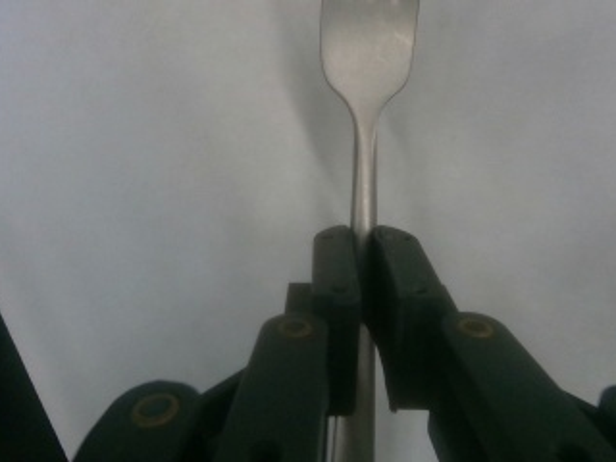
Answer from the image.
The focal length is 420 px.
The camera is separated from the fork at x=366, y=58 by 9.8cm.
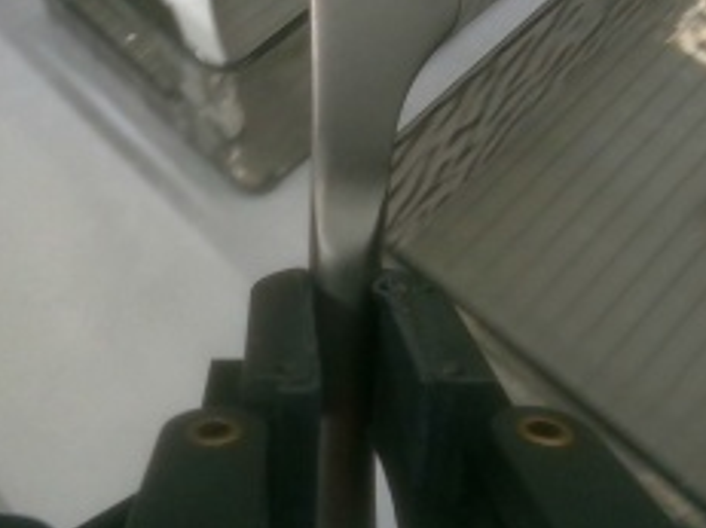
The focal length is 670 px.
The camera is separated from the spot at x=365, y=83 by 9.0cm.
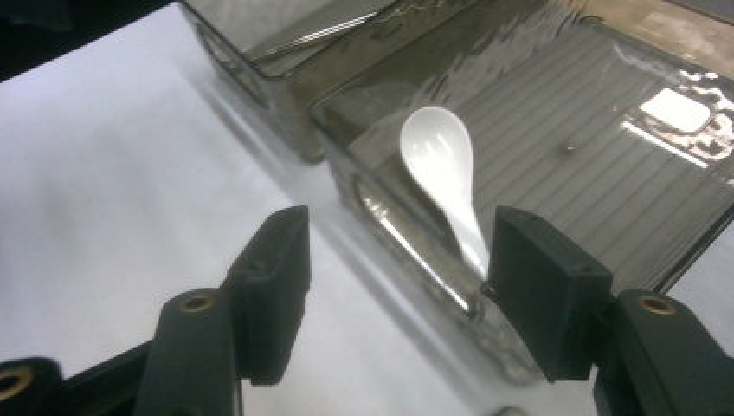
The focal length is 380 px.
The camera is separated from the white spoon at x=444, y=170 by 22.4cm.
